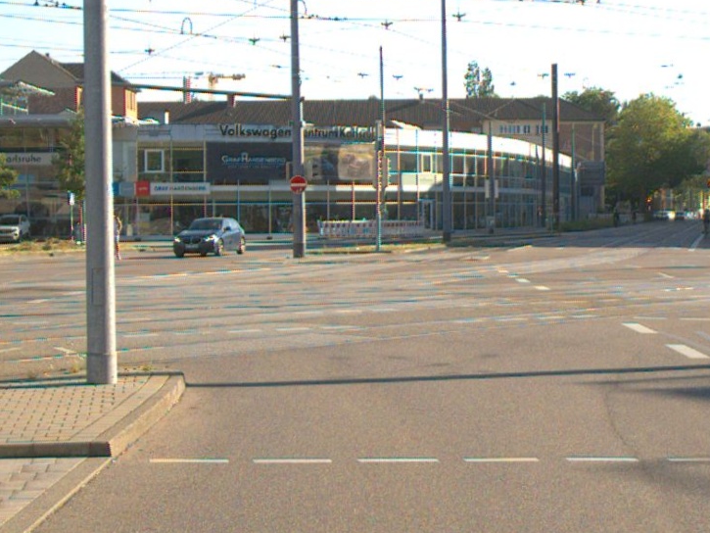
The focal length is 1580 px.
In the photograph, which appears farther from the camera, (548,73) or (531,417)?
(548,73)

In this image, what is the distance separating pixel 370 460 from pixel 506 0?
813 inches

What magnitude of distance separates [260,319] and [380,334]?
3.79 metres

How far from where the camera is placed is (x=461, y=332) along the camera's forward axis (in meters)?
20.7

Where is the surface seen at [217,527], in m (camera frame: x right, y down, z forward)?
(-0.69, 1.25, 8.03)

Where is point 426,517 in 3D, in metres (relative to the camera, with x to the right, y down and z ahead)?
(0.38, 1.27, 8.45)

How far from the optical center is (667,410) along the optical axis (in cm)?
1344

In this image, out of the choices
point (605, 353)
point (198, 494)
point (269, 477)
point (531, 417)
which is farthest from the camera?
point (605, 353)

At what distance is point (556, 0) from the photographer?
100ft

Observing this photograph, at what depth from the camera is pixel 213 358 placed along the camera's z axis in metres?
17.4

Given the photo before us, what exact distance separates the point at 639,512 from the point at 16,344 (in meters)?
12.2

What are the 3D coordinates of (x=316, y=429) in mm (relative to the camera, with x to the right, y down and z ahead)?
(-285, 1163, 11853)

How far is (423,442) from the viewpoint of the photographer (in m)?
11.2

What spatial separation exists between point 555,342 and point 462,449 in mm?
8611

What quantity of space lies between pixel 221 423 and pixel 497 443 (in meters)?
2.21

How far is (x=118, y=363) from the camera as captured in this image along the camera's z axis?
16.8 metres

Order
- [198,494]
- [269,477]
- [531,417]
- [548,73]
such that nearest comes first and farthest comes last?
[198,494] → [269,477] → [531,417] → [548,73]

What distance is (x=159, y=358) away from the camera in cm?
1738

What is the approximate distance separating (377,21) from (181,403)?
791 inches

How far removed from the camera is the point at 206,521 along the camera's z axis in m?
8.20

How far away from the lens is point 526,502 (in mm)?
8903

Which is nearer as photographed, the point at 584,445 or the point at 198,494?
the point at 198,494

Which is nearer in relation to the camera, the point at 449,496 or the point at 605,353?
the point at 449,496
